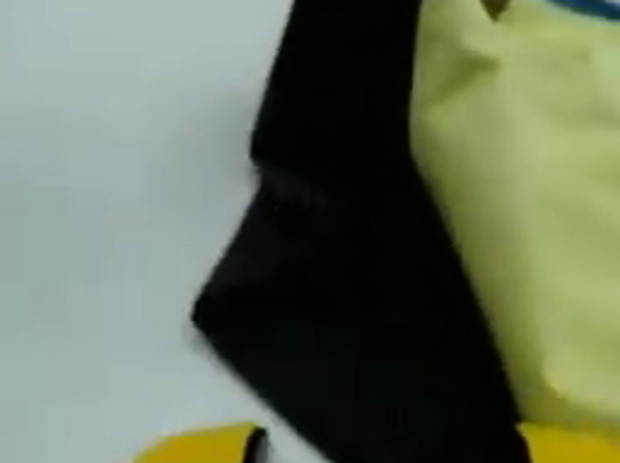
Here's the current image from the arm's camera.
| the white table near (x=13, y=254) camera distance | 7 in. |
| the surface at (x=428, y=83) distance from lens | 6 in. |
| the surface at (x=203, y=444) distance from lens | 4 in. |
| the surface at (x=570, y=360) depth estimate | 5 in. |
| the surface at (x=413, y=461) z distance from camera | 5 in. |
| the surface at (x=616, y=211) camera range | 7 in. |
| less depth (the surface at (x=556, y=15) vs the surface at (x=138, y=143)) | The surface at (x=138, y=143). |
